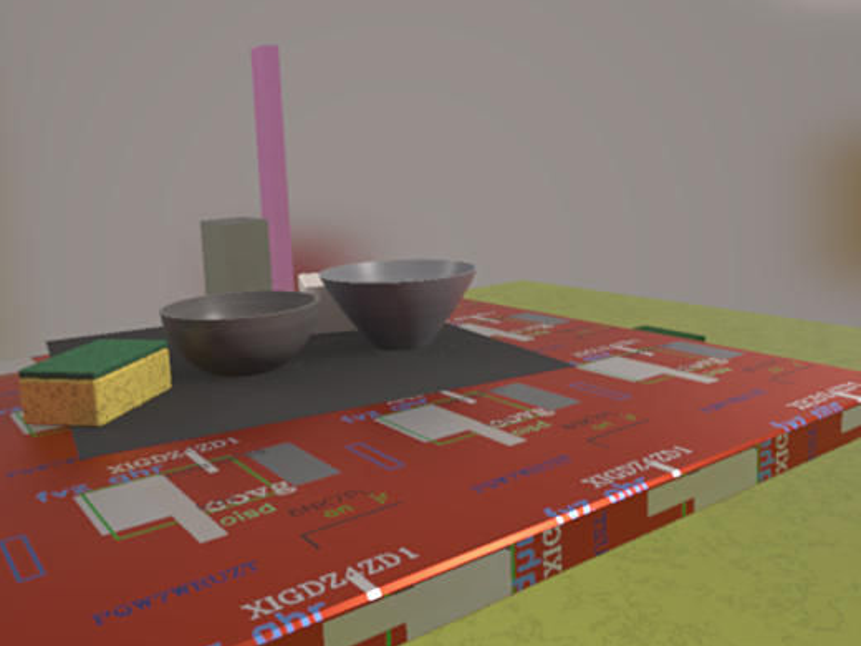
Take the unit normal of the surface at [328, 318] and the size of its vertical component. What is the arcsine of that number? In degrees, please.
About 0 degrees
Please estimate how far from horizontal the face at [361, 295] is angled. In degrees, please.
About 61 degrees
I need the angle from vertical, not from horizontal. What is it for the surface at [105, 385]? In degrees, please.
About 1 degree
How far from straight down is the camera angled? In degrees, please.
About 78 degrees
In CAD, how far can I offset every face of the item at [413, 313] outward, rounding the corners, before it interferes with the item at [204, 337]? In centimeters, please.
About 1.4 cm
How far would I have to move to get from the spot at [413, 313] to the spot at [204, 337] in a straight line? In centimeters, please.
About 18.1 cm
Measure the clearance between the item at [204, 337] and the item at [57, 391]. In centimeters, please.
About 1.1 cm
